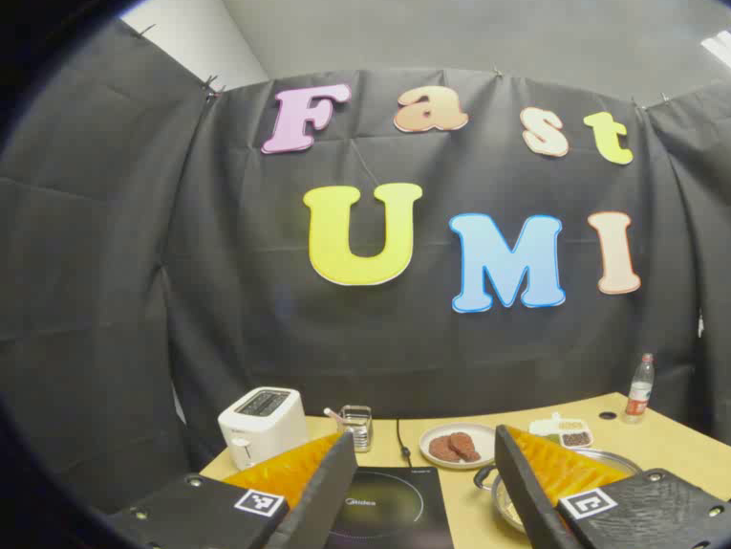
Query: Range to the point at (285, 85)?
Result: Somewhere near 997 millimetres.
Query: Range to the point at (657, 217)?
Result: Somewhere near 748 millimetres.
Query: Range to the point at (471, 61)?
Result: Somewhere near 1089 millimetres.
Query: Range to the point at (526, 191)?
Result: Somewhere near 848 millimetres.
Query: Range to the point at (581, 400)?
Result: Somewhere near 769 millimetres.
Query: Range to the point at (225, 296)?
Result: Somewhere near 923 millimetres.
